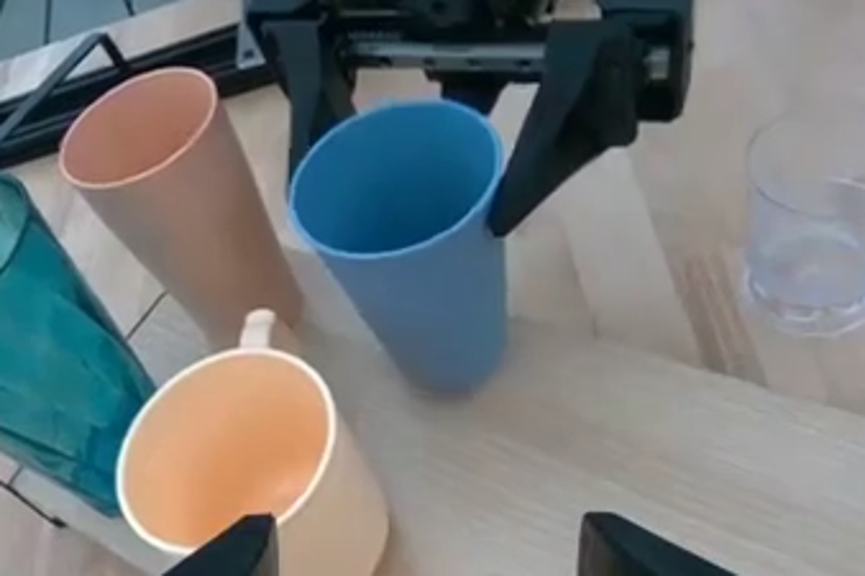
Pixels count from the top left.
Would the left-right distance between the cream handled ceramic mug and the blue cup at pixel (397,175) start shrinking if the cream handled ceramic mug rolled toward the right of the picture?
1) no
2) yes
2)
If you flipped this picture across its horizontal axis, on which side of the blue cup would the cream handled ceramic mug be: left or right?
1) right
2) left
2)
